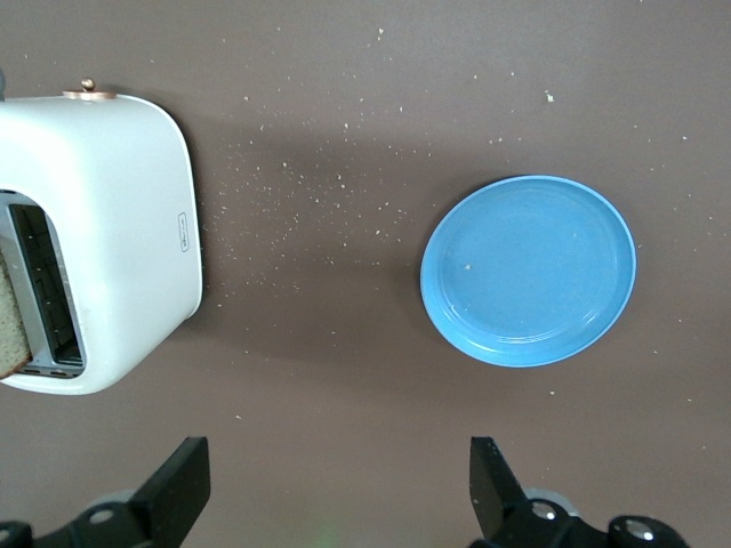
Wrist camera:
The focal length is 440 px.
Prompt: how far between pixel (x=491, y=200) and the white toaster at (x=115, y=228)
(Unit: cm) Digits only.
Response: 31.0

Prompt: Is the white toaster at (x=115, y=228) set back farther from the camera than pixel (x=491, y=200)? Return a boolean.
Response: false

Prompt: How much distance separates the camera from pixel (x=271, y=19)? (Unit: cm) Digits only.
Response: 37.5

Prompt: How far into the scene is pixel (x=98, y=96), counting from the camera? (Unit: cm) Digits only.
Response: 36.0

Prompt: Quick one: pixel (x=182, y=154) or pixel (x=163, y=481), which is farther out from the camera?
Response: pixel (x=182, y=154)

Prompt: What's the distance from my viewpoint to pixel (x=506, y=113)? (Unit: cm) Digits only.
Response: 38.6

Prompt: is the camera less than 20 cm away from pixel (x=82, y=34)
Return a boolean.
Response: false

